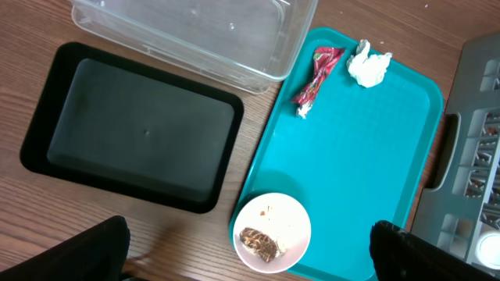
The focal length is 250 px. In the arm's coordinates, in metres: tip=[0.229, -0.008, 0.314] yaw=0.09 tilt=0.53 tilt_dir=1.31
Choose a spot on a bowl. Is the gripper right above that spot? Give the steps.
Bowl: at (273, 214)
Spot straight below the gripper: (210, 168)
Error right in the picture: about 0.102 m
Error up in the picture: about -0.073 m
Picture right, in the arm's axes = (cos(yaw), sin(yaw)) = (cos(0.09), sin(0.09)) = (0.996, 0.090)
Picture up, in the arm's axes = (-sin(yaw), cos(yaw)) = (-0.090, 0.996)
Move = error right * picture right + error up * picture up = 0.102 * (0.996, 0.090) + (-0.073) * (-0.090, 0.996) = (0.108, -0.064) m
New position = tip + move = (0.229, -0.008) + (0.108, -0.064) = (0.337, -0.072) m
Distance to move = sqrt(0.108^2 + (-0.064)^2) = 0.126 m
Lined up (within 0.02 m)? 0.126 >= 0.02, so no
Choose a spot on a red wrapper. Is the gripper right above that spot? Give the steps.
Red wrapper: at (326, 57)
Spot straight below the gripper: (210, 168)
Error right in the picture: about 0.189 m
Error up in the picture: about 0.187 m
Picture right, in the arm's axes = (cos(yaw), sin(yaw)) = (cos(0.09), sin(0.09)) = (0.996, 0.090)
Picture up, in the arm's axes = (-sin(yaw), cos(yaw)) = (-0.090, 0.996)
Move = error right * picture right + error up * picture up = 0.189 * (0.996, 0.090) + 0.187 * (-0.090, 0.996) = (0.171, 0.203) m
New position = tip + move = (0.229, -0.008) + (0.171, 0.203) = (0.400, 0.195) m
Distance to move = sqrt(0.171^2 + 0.203^2) = 0.265 m
Lined up (within 0.02 m)? 0.265 >= 0.02, so no
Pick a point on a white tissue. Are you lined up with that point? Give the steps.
White tissue: at (367, 69)
Spot straight below the gripper: (210, 168)
Error right in the picture: about 0.259 m
Error up in the picture: about 0.169 m
Picture right, in the arm's axes = (cos(yaw), sin(yaw)) = (cos(0.09), sin(0.09)) = (0.996, 0.090)
Picture up, in the arm's axes = (-sin(yaw), cos(yaw)) = (-0.090, 0.996)
Move = error right * picture right + error up * picture up = 0.259 * (0.996, 0.090) + 0.169 * (-0.090, 0.996) = (0.243, 0.192) m
New position = tip + move = (0.229, -0.008) + (0.243, 0.192) = (0.472, 0.184) m
Distance to move = sqrt(0.243^2 + 0.192^2) = 0.310 m
Lined up (within 0.02 m)? 0.310 >= 0.02, so no
